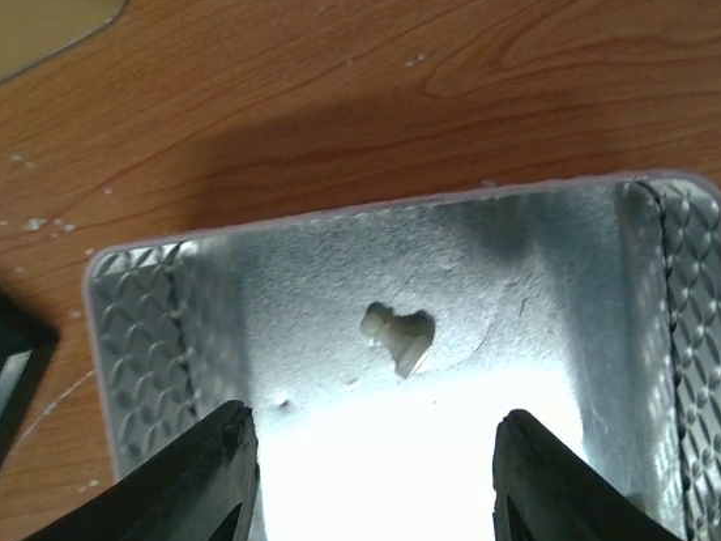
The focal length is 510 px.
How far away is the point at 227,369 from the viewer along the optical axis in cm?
19.6

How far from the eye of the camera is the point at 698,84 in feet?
0.492

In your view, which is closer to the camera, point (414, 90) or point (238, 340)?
point (414, 90)

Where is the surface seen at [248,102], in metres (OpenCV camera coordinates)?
(-0.040, -0.060, 0.183)

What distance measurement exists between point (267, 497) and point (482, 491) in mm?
82

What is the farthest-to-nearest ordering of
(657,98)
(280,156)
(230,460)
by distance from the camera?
(280,156) → (657,98) → (230,460)

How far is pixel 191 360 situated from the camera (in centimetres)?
19.8

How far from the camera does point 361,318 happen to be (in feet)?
0.596

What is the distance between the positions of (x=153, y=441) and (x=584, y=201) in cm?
16.2

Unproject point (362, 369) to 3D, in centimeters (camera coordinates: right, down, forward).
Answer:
(0.1, 3.5, 18.4)

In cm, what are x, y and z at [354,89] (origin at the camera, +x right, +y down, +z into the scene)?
(-0.2, -6.2, 17.4)

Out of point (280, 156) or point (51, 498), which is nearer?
point (280, 156)

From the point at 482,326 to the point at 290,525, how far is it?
0.108 m

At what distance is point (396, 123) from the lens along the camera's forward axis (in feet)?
0.565

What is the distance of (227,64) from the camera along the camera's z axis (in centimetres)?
18.2

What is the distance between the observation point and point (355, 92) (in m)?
0.174

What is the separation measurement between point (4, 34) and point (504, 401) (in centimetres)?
21.3

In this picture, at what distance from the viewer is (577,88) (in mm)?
158

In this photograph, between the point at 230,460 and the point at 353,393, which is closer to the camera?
the point at 230,460

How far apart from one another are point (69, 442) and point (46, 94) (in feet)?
0.472

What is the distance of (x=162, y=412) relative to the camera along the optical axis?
18.0 centimetres

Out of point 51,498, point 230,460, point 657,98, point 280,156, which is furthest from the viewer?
point 51,498

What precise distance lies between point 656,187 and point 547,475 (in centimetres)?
11.8
